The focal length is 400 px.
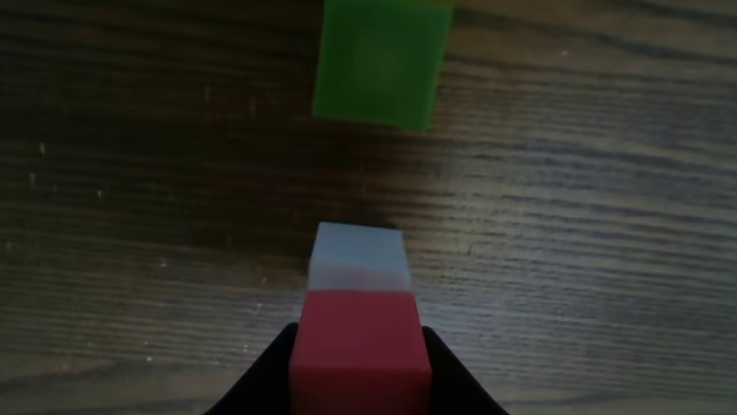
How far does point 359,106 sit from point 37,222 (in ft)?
0.369

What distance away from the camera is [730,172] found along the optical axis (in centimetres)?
12.1

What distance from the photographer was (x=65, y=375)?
0.469ft

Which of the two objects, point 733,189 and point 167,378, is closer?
point 733,189

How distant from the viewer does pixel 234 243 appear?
0.125 metres

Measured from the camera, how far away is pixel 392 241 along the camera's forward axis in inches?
4.58

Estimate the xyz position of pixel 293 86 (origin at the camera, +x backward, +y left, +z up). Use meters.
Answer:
(-0.109, 0.021, 0.034)

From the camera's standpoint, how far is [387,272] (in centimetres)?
10.1

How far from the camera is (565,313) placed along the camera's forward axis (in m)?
0.137

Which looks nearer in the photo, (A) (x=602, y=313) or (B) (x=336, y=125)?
(B) (x=336, y=125)

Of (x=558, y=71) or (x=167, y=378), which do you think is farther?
(x=167, y=378)

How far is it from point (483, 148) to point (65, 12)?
120mm

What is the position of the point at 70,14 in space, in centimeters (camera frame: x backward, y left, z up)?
(-10.0, 7.9, 5.1)

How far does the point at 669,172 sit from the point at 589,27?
5.1 centimetres

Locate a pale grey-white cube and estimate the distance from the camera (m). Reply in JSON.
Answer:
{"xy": [361, 254], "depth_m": 0.107}

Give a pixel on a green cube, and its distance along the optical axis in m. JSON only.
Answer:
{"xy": [381, 56], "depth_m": 0.082}

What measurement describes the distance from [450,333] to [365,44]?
102 millimetres

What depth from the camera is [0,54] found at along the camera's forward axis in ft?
0.339

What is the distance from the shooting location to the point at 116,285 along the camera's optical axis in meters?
0.130

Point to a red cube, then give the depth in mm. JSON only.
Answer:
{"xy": [361, 344], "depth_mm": 79}
